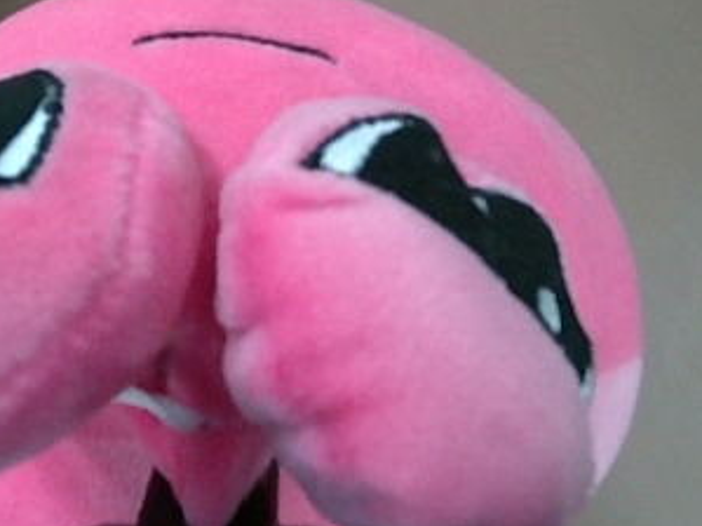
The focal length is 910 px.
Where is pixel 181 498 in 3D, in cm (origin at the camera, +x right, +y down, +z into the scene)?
(-2.5, 3.5, 13.7)

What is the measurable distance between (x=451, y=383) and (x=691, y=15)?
0.349m

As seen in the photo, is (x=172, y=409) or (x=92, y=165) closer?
(x=92, y=165)

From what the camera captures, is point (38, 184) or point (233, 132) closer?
point (38, 184)

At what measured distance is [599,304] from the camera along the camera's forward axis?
0.258m

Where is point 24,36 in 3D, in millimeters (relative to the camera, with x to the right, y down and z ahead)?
(-58, -40, 155)

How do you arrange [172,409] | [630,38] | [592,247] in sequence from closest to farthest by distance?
1. [172,409]
2. [592,247]
3. [630,38]

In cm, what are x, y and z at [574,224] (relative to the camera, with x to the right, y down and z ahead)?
(5.6, -1.0, 23.4)

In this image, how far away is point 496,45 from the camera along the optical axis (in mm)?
398

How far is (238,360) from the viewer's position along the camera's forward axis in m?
0.104

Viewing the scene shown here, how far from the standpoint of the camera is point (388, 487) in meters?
0.096

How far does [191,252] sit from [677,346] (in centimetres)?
38.0

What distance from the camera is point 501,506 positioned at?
0.097 metres

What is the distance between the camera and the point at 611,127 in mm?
411

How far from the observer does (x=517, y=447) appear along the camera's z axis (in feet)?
0.319

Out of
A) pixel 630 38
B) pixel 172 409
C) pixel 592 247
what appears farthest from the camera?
pixel 630 38

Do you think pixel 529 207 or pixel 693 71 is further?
pixel 693 71

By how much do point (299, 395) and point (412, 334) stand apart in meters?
0.014

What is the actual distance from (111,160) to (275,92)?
0.136ft

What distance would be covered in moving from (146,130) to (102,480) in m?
0.067

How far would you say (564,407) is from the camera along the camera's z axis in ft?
0.335

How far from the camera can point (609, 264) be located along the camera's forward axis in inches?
10.62

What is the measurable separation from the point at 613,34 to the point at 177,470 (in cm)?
32.3
